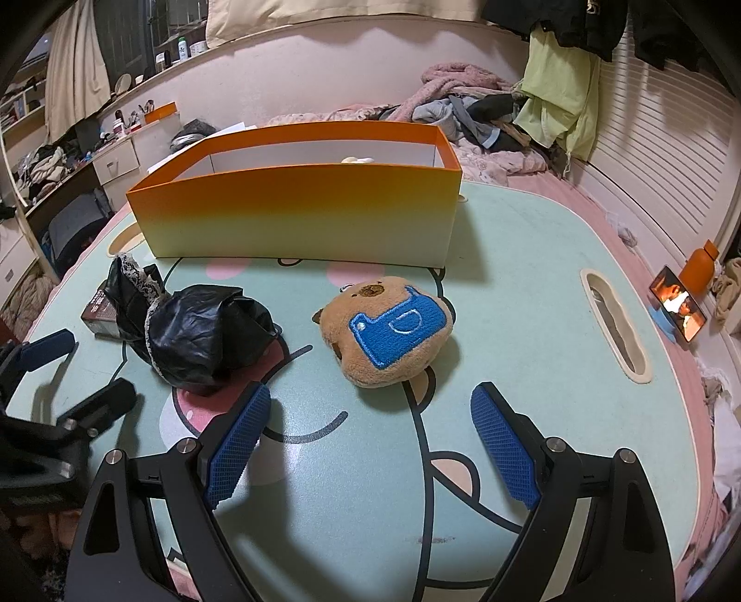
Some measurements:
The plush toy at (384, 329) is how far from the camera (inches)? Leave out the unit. 4.3
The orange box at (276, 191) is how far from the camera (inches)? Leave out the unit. 5.9
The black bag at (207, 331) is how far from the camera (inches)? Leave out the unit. 3.9
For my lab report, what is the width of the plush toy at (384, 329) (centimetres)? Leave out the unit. 5.0
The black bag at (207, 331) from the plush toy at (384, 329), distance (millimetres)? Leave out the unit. 71
